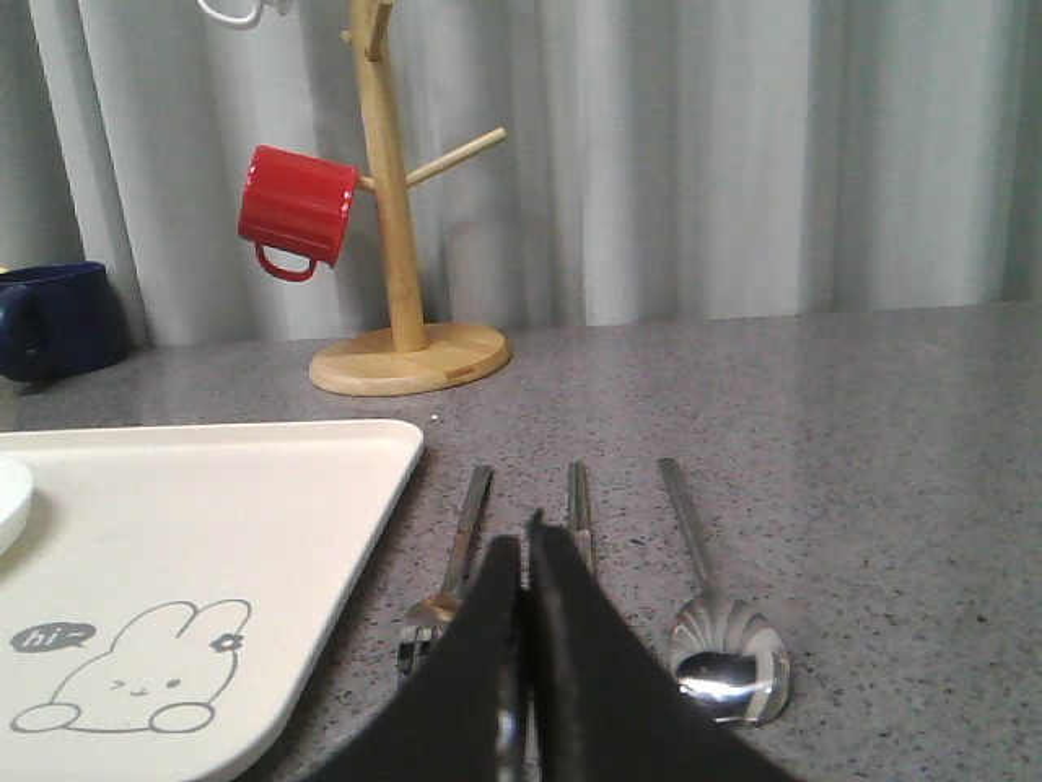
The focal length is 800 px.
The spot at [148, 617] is 0 centimetres above the tabletop.
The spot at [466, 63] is 21 centimetres above the tabletop.
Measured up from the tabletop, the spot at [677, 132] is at 15 centimetres.
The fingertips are 11 centimetres off the tabletop.
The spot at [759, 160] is 12 centimetres above the tabletop.
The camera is 18 centimetres above the tabletop.
